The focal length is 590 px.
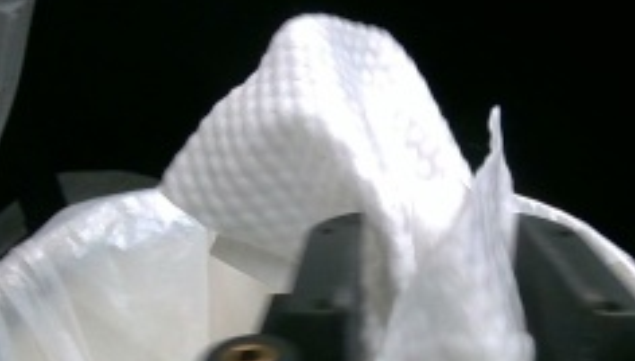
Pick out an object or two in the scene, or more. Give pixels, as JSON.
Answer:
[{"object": "clear plastic bag", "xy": [90, 305]}]

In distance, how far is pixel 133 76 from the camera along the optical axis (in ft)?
4.125

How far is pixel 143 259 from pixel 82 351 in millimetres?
35

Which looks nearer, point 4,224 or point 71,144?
point 71,144

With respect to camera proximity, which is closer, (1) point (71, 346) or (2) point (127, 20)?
(1) point (71, 346)

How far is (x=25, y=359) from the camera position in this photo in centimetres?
17.2

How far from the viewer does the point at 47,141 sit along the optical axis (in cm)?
142.1

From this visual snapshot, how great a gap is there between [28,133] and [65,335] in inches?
54.60

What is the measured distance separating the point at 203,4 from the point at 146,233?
0.976 m

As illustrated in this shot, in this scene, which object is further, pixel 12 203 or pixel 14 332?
pixel 12 203

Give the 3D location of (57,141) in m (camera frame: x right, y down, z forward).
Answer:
(-0.583, -0.085, 1.415)

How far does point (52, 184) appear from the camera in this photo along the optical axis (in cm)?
154.2

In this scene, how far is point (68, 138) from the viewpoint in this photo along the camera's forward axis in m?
1.410

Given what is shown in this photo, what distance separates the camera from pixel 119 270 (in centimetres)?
20.7

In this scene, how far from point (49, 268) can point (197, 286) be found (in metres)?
0.049

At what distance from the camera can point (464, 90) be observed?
1.059m

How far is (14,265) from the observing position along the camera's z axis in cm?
18.8

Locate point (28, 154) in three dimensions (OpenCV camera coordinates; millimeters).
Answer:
(-674, -56, 1472)
